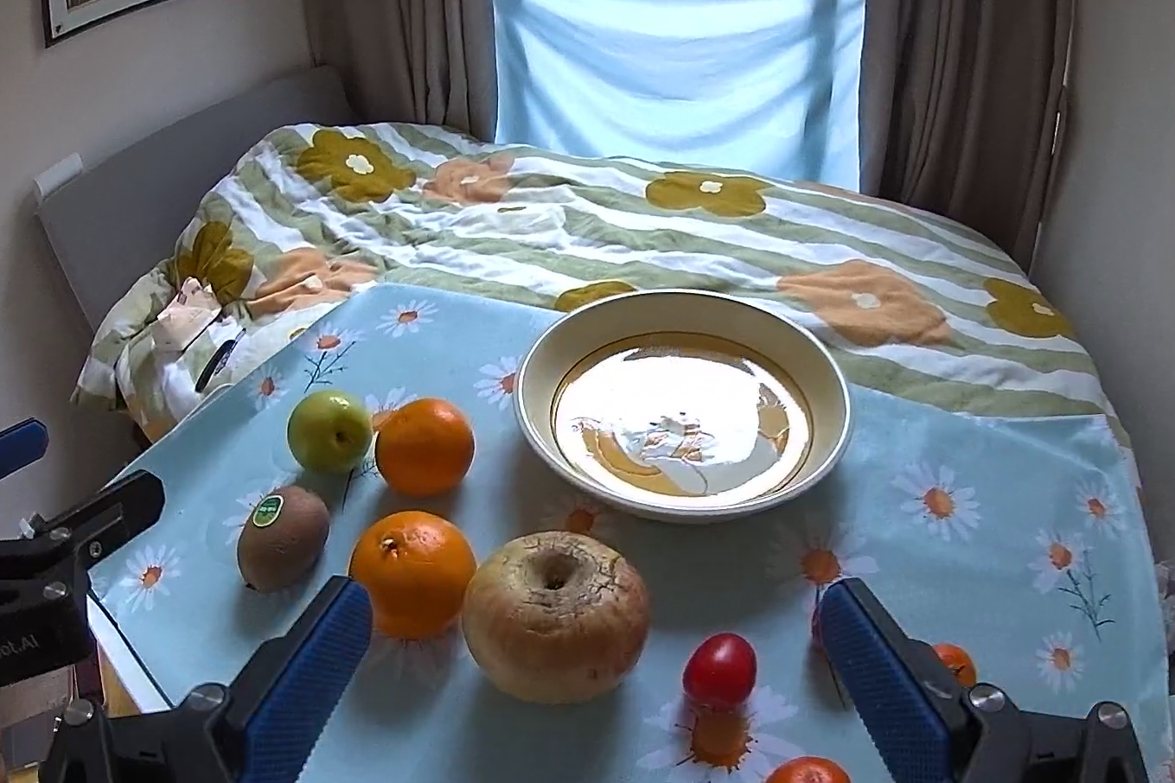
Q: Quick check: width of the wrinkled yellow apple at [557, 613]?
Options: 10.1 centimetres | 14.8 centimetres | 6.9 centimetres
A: 6.9 centimetres
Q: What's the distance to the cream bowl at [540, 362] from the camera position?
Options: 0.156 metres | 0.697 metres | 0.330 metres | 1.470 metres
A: 0.330 metres
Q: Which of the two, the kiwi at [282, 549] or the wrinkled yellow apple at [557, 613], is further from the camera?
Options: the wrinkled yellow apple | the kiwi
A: the kiwi
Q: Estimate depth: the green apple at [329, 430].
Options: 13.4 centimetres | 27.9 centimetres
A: 27.9 centimetres
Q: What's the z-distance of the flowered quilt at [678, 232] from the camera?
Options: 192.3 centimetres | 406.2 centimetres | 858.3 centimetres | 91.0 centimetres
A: 91.0 centimetres
